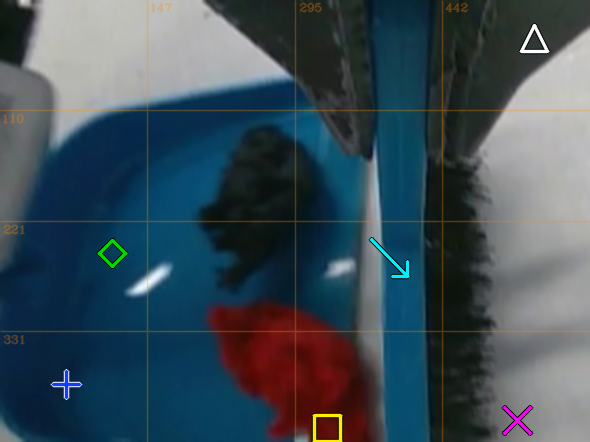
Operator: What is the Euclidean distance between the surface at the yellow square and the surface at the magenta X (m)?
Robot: 0.049
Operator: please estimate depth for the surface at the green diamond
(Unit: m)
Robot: 0.320
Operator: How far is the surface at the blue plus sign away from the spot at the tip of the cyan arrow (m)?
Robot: 0.199
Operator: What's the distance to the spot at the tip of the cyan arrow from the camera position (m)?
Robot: 0.135
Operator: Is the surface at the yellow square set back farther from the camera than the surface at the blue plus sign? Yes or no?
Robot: No
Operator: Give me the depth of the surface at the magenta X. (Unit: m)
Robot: 0.222
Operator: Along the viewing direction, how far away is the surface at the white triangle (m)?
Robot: 0.094
